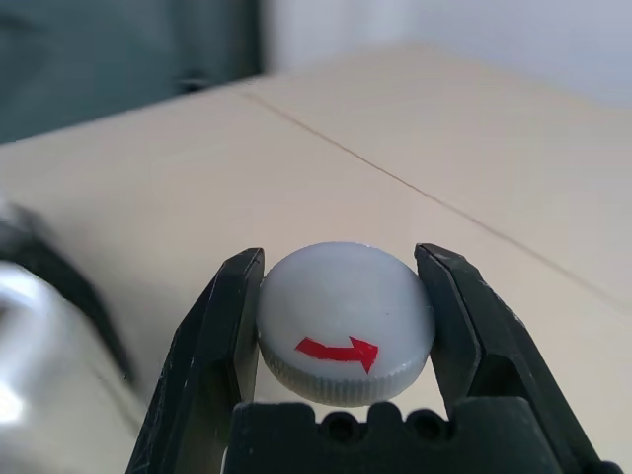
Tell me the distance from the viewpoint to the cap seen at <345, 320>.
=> roughly 0.104 meters
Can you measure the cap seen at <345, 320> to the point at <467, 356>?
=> roughly 0.032 meters
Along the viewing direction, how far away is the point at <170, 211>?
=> roughly 0.500 meters
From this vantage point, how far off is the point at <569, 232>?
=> roughly 0.484 meters
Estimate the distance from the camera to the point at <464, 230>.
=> roughly 0.482 meters
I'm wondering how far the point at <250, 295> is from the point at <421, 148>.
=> roughly 0.606 meters
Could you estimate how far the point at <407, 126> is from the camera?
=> roughly 0.716 meters
